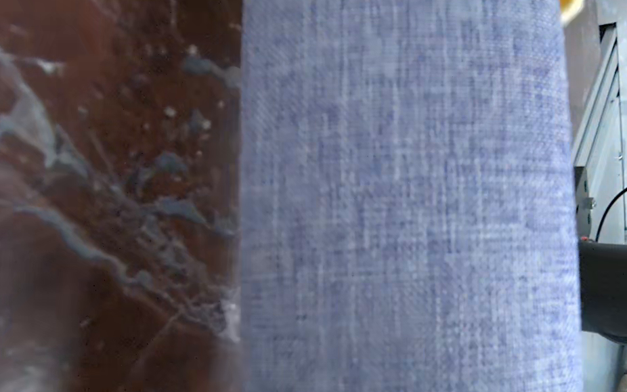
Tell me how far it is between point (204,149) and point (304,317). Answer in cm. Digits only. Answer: 5.4
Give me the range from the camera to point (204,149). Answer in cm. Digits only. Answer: 11.5
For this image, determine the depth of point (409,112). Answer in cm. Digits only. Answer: 7.6
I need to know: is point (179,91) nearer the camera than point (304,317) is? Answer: no
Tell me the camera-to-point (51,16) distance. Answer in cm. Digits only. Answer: 9.6
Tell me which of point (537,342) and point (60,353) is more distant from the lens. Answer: point (60,353)
